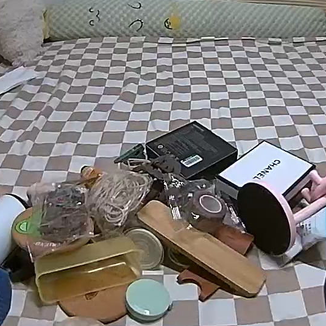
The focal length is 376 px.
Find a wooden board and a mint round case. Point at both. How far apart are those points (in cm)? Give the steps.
Wooden board: at (199, 250), depth ≈ 42.4 cm
Mint round case: at (147, 300), depth ≈ 39.0 cm
Offset in the image plane ≈ 7.6 cm
Depth offset = 42.4 - 39.0 = 3.4 cm
Distance = √(offset in the image plane² + depth offset²) = √(7.6² + 3.4²) = 8.3 cm
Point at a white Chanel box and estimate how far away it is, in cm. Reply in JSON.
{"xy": [265, 170], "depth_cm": 50.5}
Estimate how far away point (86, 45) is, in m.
1.024
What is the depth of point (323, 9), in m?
1.154
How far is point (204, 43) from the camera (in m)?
1.023
